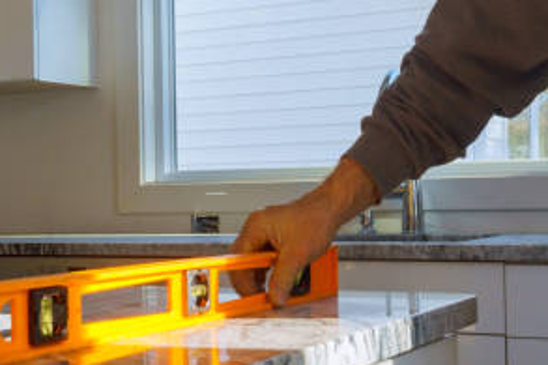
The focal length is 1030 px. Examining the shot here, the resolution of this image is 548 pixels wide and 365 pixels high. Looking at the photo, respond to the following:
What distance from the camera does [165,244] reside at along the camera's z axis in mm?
2424

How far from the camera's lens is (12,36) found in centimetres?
287

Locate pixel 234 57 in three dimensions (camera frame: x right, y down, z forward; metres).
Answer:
(-0.12, -0.37, 3.09)

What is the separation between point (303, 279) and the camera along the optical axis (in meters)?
1.15

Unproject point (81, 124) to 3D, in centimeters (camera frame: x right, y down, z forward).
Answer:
(-60, -18, 318)

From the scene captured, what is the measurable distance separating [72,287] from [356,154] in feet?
1.63

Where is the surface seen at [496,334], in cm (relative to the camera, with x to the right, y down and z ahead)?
(44, 30, 205)

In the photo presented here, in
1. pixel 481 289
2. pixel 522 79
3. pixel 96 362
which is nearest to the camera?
pixel 96 362

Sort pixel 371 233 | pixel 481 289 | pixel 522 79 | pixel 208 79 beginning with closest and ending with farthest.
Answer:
pixel 522 79, pixel 481 289, pixel 371 233, pixel 208 79

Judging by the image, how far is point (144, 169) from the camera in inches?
123

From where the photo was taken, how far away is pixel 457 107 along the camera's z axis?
1200mm

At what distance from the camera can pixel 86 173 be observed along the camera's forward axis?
3.17 meters

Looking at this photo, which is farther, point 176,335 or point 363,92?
point 363,92

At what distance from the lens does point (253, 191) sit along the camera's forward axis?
2.94m

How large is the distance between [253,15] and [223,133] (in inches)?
14.2

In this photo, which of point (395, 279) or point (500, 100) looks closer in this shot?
point (500, 100)

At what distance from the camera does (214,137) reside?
10.2 ft

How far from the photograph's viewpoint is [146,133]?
3.13 meters

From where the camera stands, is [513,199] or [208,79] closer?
[513,199]

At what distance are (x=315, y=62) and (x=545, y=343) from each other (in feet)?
4.05

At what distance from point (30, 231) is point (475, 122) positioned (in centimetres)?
227

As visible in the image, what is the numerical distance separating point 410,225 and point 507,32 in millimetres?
1477

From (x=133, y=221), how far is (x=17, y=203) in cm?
43
